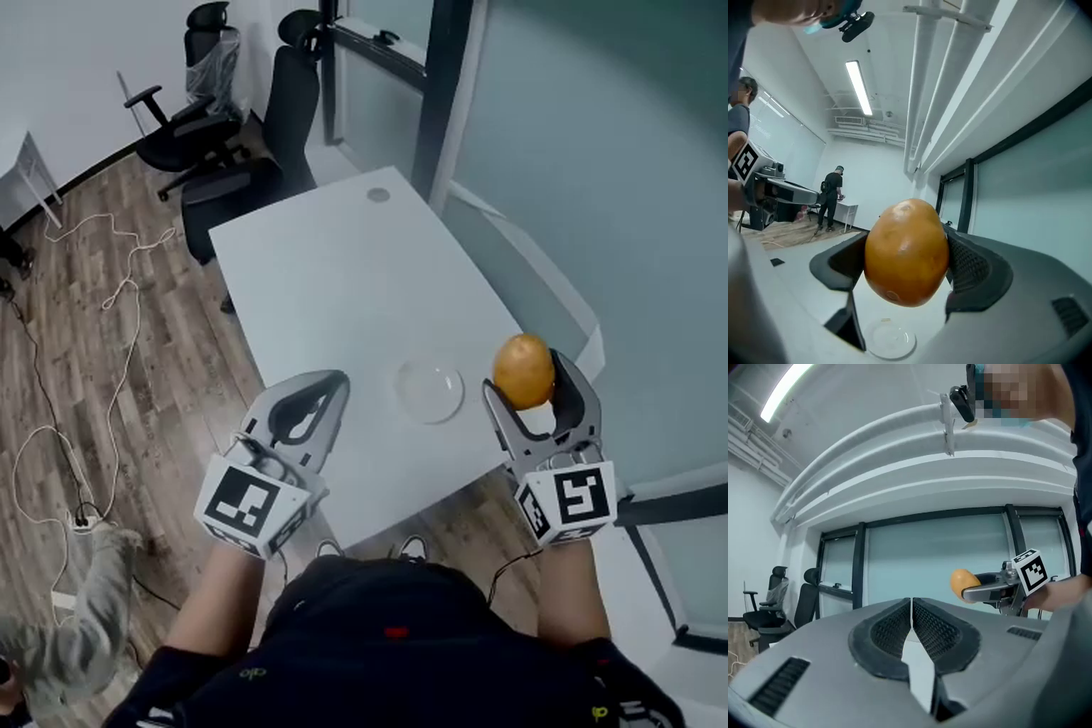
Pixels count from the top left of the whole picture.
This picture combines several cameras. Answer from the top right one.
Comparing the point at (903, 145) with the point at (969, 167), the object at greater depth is the point at (903, 145).
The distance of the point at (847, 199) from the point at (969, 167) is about 3.2 m.
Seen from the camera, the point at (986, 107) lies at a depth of 0.6 m.
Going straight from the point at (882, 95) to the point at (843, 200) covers 3.0 m.
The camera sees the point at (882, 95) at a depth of 2.0 m.
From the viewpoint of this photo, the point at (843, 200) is 2.9 m away.
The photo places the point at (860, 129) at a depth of 2.8 m.
